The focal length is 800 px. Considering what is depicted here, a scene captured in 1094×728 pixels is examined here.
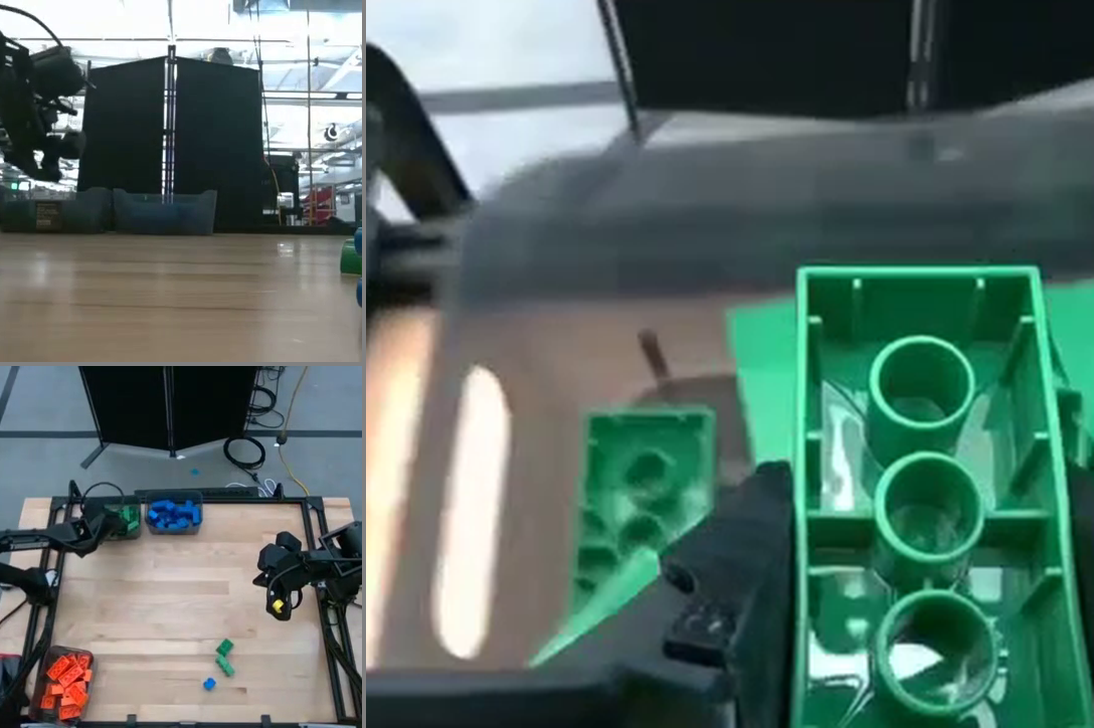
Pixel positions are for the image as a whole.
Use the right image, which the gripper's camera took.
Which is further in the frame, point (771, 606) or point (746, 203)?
point (746, 203)

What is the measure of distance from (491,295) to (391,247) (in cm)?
9.0

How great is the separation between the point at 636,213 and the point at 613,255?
16 millimetres

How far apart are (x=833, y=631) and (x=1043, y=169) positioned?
0.438 ft

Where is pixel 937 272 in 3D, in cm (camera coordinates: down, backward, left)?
(-1.2, -10.3, -2.7)

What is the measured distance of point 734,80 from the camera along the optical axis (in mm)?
1397

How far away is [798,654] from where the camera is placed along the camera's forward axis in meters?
0.088

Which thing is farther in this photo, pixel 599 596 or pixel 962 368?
pixel 599 596

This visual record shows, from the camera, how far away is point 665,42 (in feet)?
4.470

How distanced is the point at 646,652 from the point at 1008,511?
4.5 centimetres

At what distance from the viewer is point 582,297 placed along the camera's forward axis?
225 millimetres

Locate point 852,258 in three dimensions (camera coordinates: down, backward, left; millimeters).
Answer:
(-27, -205, -32)

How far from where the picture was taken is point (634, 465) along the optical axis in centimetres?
19.1

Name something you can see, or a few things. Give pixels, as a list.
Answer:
- green block [932,538]

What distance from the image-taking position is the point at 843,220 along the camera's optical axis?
0.200 metres

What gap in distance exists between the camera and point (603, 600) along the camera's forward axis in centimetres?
16.2

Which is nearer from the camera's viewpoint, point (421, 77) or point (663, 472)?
point (663, 472)

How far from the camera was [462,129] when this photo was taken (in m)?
1.590
